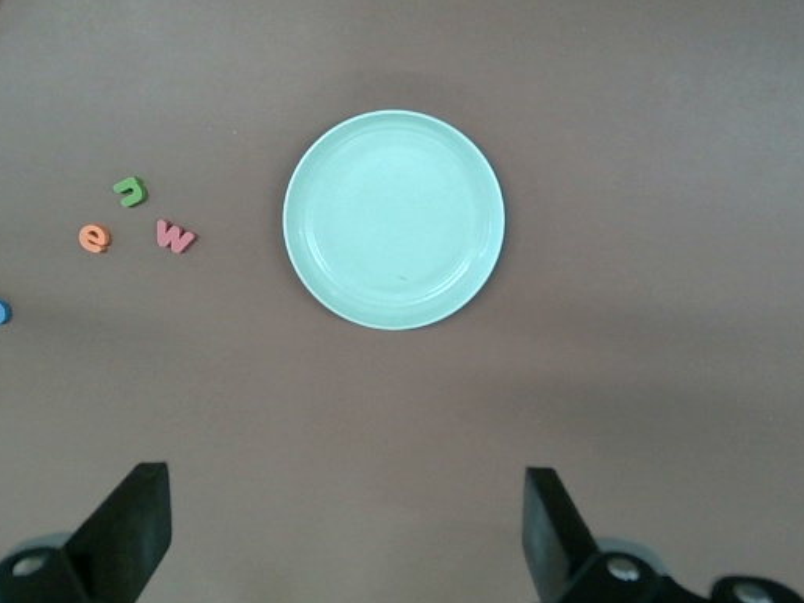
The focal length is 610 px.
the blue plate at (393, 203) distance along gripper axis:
40.7 cm
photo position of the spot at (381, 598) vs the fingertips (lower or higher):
lower
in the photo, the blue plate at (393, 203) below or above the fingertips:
above
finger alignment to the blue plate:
1.6 cm right; 6.7 cm up
